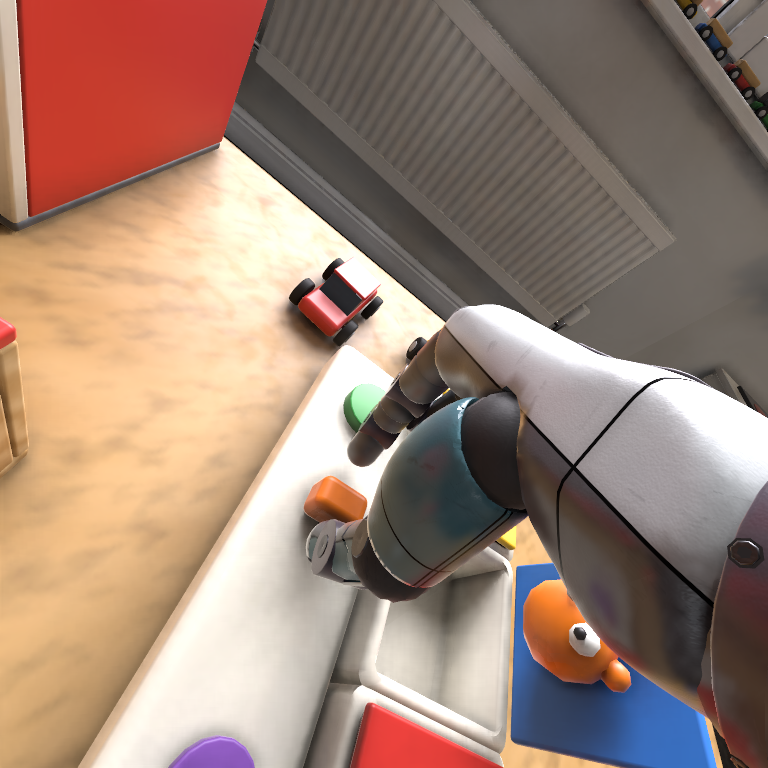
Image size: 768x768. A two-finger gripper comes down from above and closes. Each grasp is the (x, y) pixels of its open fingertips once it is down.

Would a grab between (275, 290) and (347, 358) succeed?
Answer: Yes

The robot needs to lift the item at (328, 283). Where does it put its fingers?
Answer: [[314, 279], [362, 325]]

